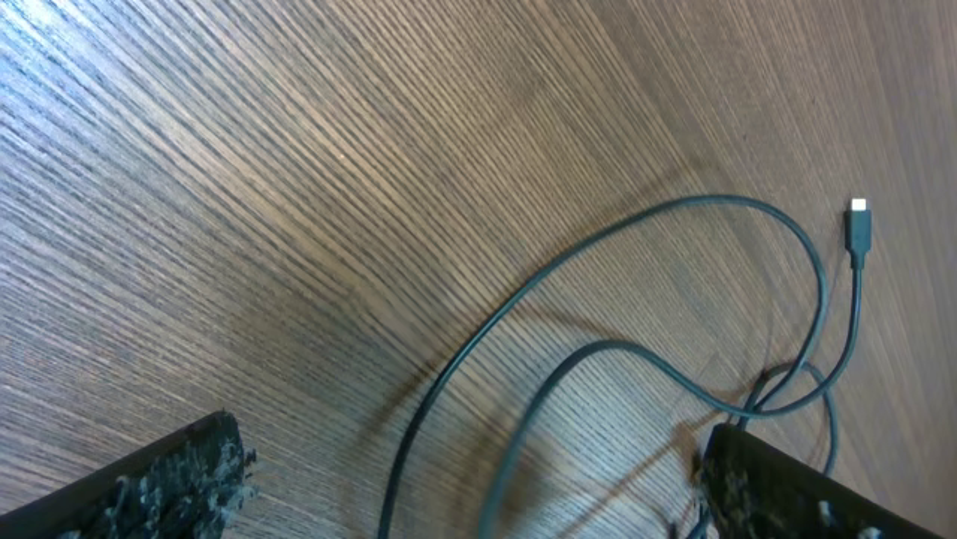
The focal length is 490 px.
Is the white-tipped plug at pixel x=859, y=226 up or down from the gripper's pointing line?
down
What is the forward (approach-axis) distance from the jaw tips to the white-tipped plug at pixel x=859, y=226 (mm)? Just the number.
194
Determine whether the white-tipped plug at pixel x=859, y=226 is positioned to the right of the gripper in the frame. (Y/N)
Y
